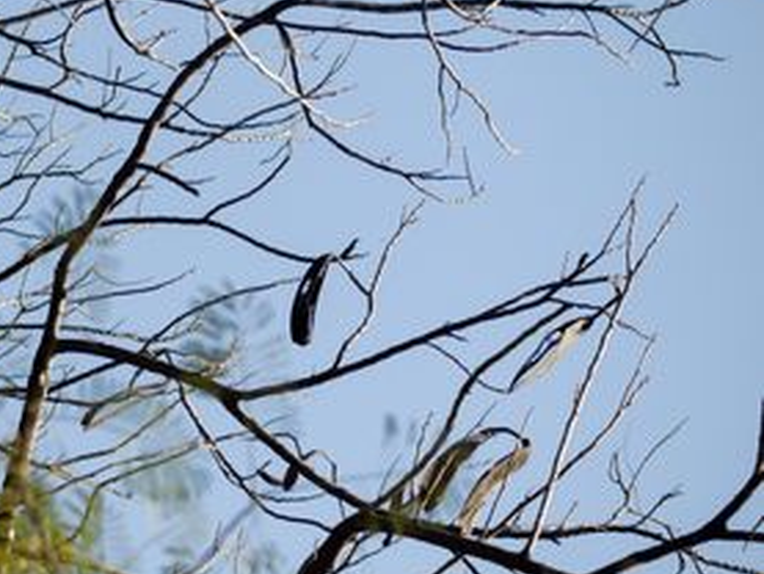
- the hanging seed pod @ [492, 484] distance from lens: 2.96 m
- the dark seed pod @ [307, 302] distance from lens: 3.23 m
